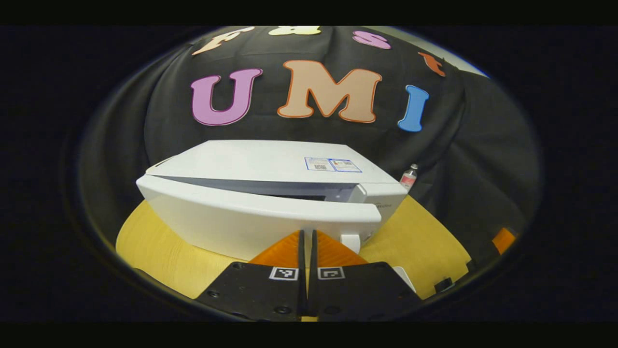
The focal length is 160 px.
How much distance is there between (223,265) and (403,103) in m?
0.794

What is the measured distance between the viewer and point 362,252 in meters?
0.312

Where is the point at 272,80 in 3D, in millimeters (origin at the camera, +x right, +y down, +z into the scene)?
(-123, -359, 408)

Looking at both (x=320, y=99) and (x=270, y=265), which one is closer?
(x=270, y=265)

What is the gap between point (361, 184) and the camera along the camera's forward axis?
18.3 cm

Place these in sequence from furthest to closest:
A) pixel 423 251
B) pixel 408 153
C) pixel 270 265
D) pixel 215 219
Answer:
1. pixel 408 153
2. pixel 423 251
3. pixel 215 219
4. pixel 270 265

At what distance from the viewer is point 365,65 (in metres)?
0.397

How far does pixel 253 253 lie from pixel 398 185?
0.240 m

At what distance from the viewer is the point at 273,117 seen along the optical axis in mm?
475

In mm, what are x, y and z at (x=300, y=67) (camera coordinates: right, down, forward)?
(-29, -408, 387)

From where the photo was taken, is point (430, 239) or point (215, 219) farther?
point (430, 239)

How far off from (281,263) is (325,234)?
0.192 feet

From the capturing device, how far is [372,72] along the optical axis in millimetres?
407

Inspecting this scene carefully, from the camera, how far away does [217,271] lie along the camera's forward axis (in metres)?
0.217

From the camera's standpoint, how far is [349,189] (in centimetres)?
18.9

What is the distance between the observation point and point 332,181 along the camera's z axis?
183mm

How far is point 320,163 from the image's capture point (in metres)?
0.236

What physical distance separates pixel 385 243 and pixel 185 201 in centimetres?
43.5

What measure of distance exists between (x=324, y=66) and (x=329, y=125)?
24.7 cm

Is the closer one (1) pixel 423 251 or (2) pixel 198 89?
(1) pixel 423 251

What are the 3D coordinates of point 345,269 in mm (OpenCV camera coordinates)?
(21, 60, 71)

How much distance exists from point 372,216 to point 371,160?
1.660 feet

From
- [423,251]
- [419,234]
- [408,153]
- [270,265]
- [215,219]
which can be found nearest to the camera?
[270,265]
